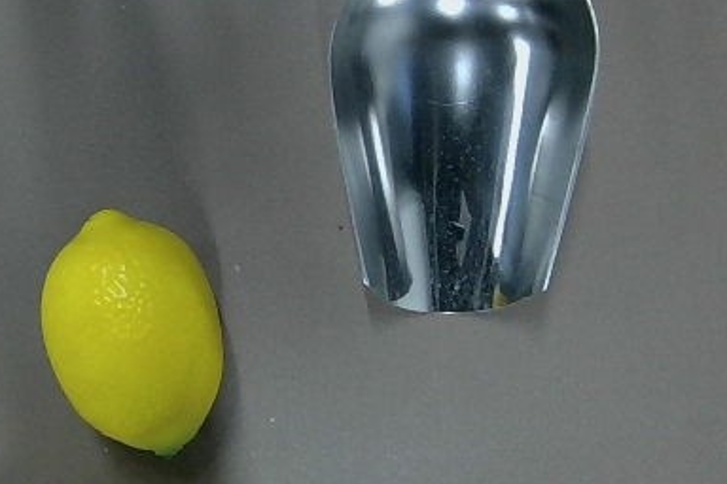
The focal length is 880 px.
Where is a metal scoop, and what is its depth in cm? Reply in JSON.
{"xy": [464, 127], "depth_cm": 32.7}
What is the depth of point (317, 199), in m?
0.360
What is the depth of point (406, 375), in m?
0.354
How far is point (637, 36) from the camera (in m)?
0.350
